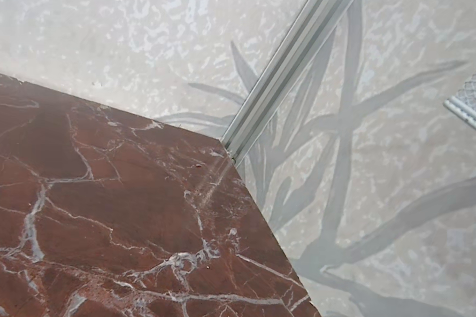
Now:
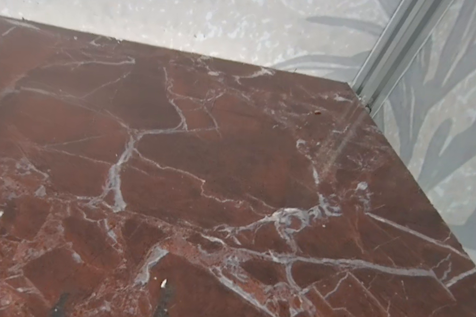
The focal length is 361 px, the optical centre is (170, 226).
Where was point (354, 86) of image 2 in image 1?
[223, 141]
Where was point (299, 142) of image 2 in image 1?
[186, 193]
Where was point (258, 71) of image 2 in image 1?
[149, 124]
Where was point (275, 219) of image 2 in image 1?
[171, 263]
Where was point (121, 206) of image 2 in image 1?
[39, 256]
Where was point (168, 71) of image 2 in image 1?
[71, 118]
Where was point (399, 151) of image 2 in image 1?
[256, 198]
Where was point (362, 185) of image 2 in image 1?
[233, 231]
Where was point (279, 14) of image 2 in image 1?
[167, 77]
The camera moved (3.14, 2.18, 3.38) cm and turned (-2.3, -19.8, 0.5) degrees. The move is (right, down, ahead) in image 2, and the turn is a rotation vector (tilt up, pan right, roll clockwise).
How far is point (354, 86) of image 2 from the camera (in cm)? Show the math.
Same point in image 1: (223, 141)
Lens distortion: small, but non-square pixels can throw off triangulation
Depth ~ 46.8 cm
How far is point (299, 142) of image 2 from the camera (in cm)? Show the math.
Same point in image 1: (186, 193)
Lens distortion: small, but non-square pixels can throw off triangulation
Depth ~ 32.9 cm
